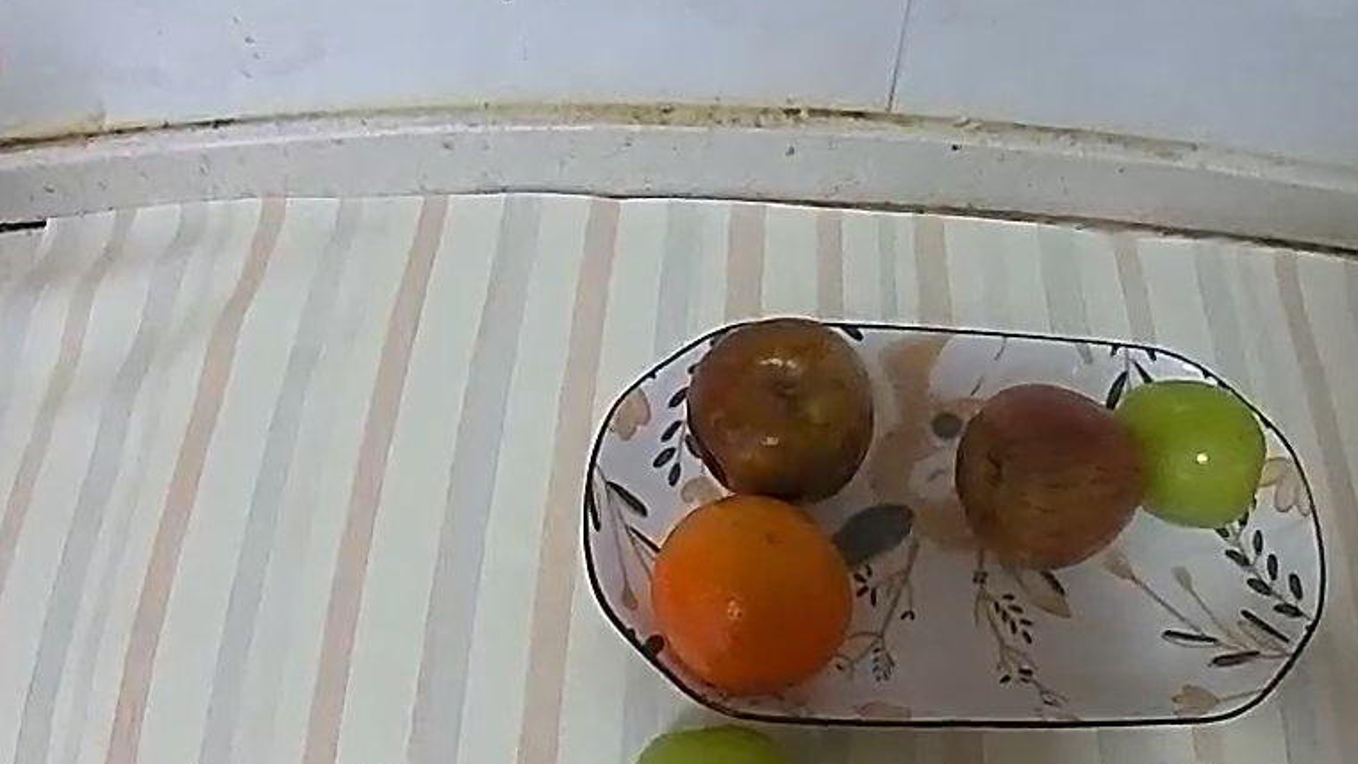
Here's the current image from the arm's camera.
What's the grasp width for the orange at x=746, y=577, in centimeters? Around 6.3 centimeters across.
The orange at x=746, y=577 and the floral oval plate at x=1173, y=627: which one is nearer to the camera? It looks like the orange is nearer.
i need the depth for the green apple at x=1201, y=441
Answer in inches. It's about 14.9 inches away.
